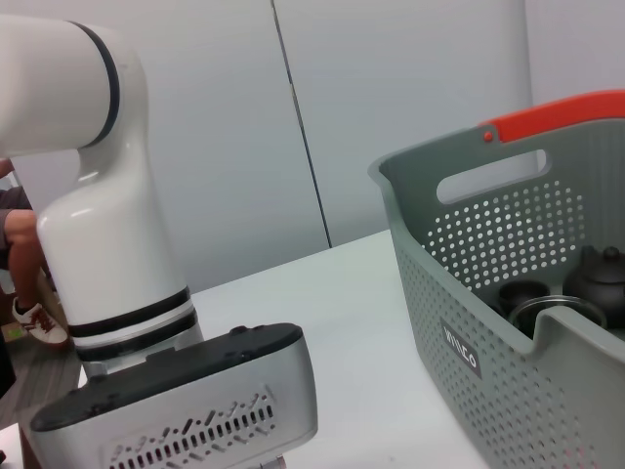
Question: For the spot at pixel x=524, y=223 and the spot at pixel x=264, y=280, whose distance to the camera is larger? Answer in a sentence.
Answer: That's the spot at pixel x=264, y=280.

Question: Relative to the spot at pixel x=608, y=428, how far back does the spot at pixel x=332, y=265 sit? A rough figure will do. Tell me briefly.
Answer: Looks like 52cm.

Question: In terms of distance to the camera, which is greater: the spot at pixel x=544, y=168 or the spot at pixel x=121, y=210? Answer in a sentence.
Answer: That's the spot at pixel x=544, y=168.

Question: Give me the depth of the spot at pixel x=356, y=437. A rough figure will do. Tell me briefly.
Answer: Maybe 49cm.

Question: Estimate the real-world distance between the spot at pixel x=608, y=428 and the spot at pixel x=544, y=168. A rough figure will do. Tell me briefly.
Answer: Looks like 36cm.

